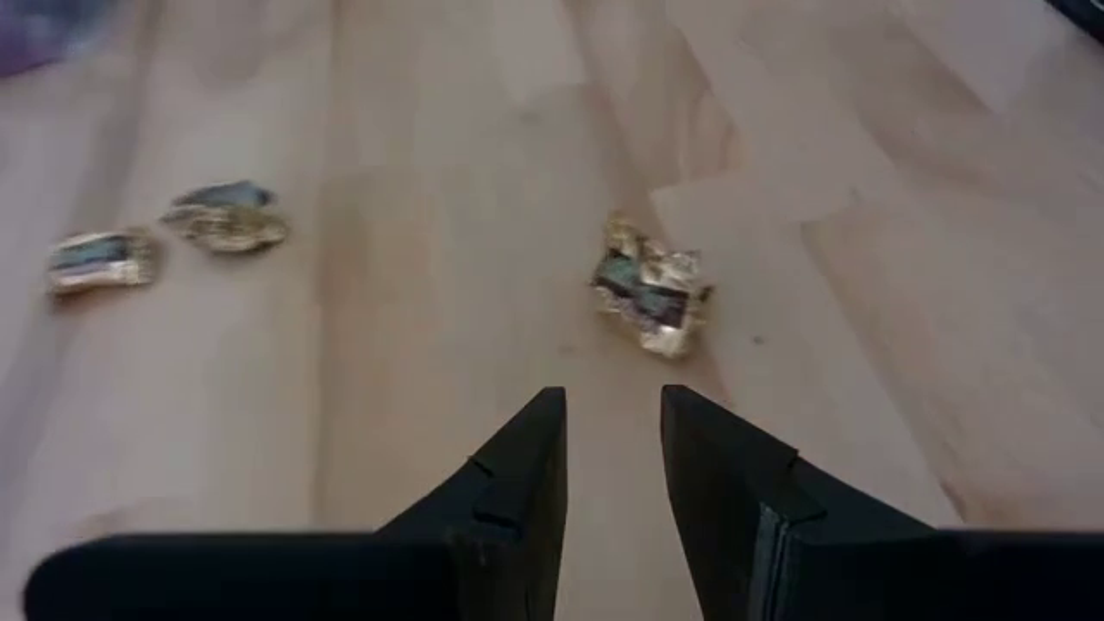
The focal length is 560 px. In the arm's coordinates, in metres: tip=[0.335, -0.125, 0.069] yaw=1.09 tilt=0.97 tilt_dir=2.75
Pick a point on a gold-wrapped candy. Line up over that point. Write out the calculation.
Gold-wrapped candy: at (646, 282)
Going straight down, the gripper lands at: (622, 511)
Error right in the image ≈ 0.014 m
Error up in the image ≈ 0.069 m
Image right, in the arm's axes = (cos(yaw), sin(yaw)) = (cos(1.09), sin(1.09)) = (0.462, 0.887)
Image up, in the arm's axes = (-sin(yaw), cos(yaw)) = (-0.887, 0.462)
Move = error right × image right + error up × image up = 0.014 × (0.462, 0.887) + 0.069 × (-0.887, 0.462) = (-0.055, 0.044) m
Target = tip + move = (0.335, -0.125) + (-0.055, 0.044) = (0.280, -0.081) m
Length of the move = √((-0.055)² + 0.044²) = 0.070 m
Already lined up (within 0.02 m)? 0.070 ≥ 0.02, so no
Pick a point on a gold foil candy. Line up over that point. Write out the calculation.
Gold foil candy: at (100, 259)
Going straight down, the gripper lands at: (622, 511)
Error right in the image ≈ -0.223 m
Error up in the image ≈ 0.114 m
Image right, in the arm's axes = (cos(yaw), sin(yaw)) = (cos(1.09), sin(1.09)) = (0.462, 0.887)
Image up, in the arm's axes = (-sin(yaw), cos(yaw)) = (-0.887, 0.462)
Move = error right × image right + error up × image up = -0.223 × (0.462, 0.887) + 0.114 × (-0.887, 0.462) = (-0.204, -0.145) m
Target = tip + move = (0.335, -0.125) + (-0.204, -0.145) = (0.131, -0.270) m
Length of the move = √((-0.204)² + (-0.145)²) = 0.250 m
Already lined up (within 0.02 m)? 0.250 ≥ 0.02, so no
